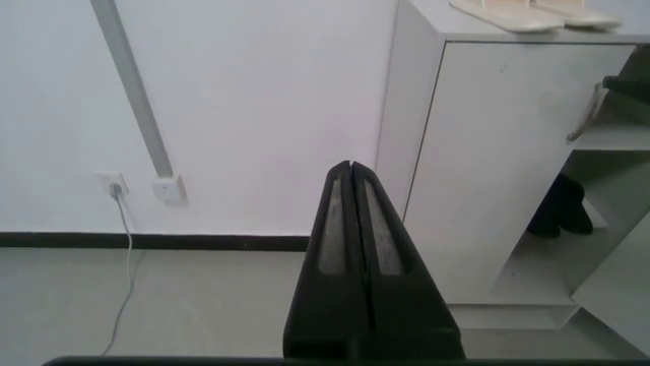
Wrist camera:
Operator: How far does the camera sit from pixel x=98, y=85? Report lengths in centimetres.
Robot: Roughly 66.1 cm.
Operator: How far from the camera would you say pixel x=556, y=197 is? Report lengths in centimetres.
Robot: Roughly 67.1 cm.
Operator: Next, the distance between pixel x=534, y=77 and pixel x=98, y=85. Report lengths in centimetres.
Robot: Roughly 76.2 cm.
